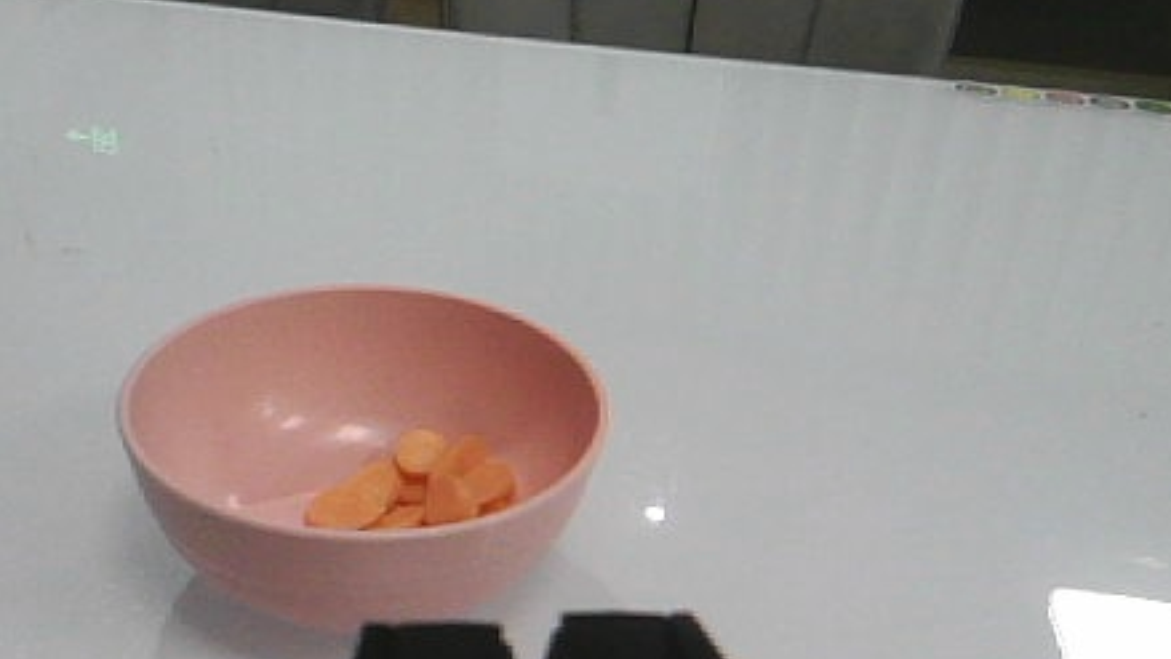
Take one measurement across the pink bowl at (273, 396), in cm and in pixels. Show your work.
Real size ≈ 12.9 cm
Edges: (139, 482), (603, 426)
Size in pixels = √((603 - 139)² + (482 - 426)²) = 467 px
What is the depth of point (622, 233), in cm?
61.7
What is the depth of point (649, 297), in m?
0.560
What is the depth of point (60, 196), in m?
0.612
